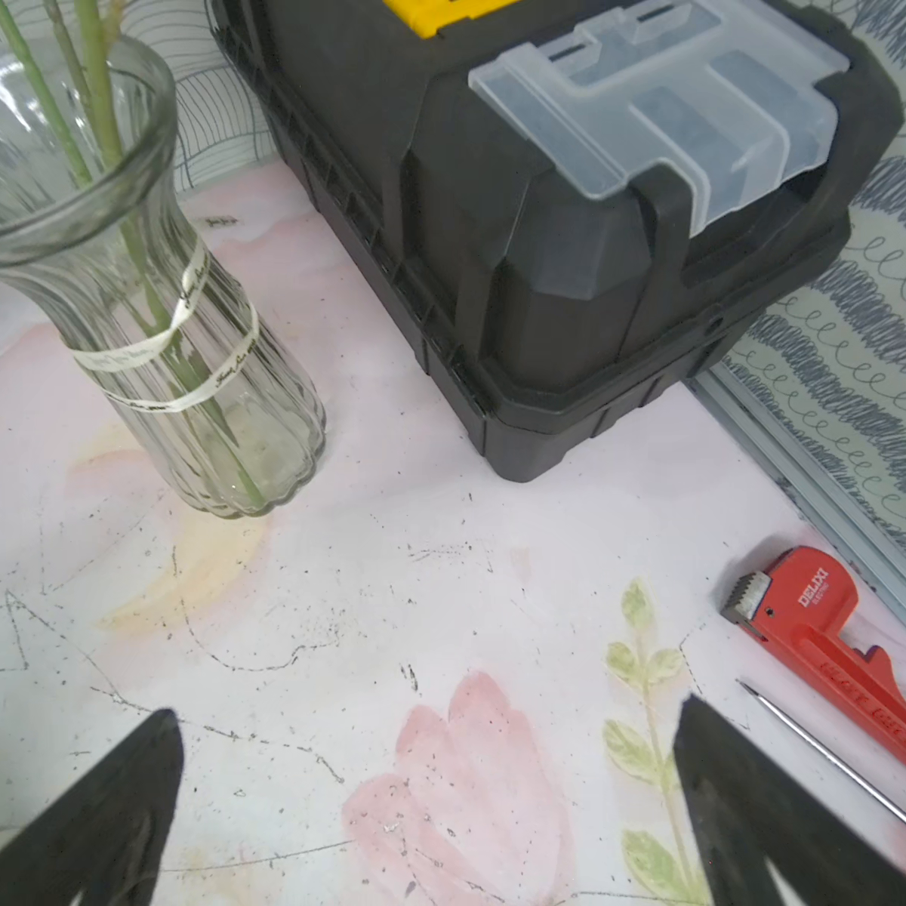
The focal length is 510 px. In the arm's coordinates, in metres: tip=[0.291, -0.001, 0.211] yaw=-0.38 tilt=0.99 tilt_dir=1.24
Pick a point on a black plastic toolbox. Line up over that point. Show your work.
Black plastic toolbox: pixel (567, 235)
Where the gripper would land: (452, 749)
Gap right in the image ~ 0.046 m
Gap up in the image ~ 0.141 m
Image right, in the arm's axes = (cos(yaw), sin(yaw)) = (cos(-0.38), sin(-0.38)) = (0.929, -0.371)
Image up, in the arm's axes = (-sin(yaw), cos(yaw)) = (0.371, 0.929)
Move = gap right * image right + gap up * image up = 0.046 * (0.929, -0.371) + 0.141 * (0.371, 0.929) = (0.095, 0.114) m
New position = tip + move = (0.291, -0.001) + (0.095, 0.114) = (0.386, 0.113) m
Distance to move = sqrt(0.095**2 + 0.114**2) = 0.148 m
Lined up before the move (within 0.02 m)? 0.148 >= 0.02, so no
